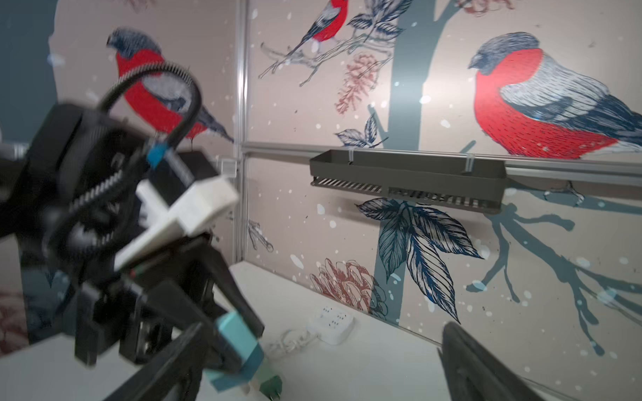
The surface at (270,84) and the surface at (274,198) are 37.6 cm apart.
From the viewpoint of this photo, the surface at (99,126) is 18.3 cm away.
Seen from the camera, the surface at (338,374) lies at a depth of 47.0 cm.
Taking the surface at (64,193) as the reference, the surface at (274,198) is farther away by 69.2 cm.
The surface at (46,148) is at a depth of 18.1 cm.
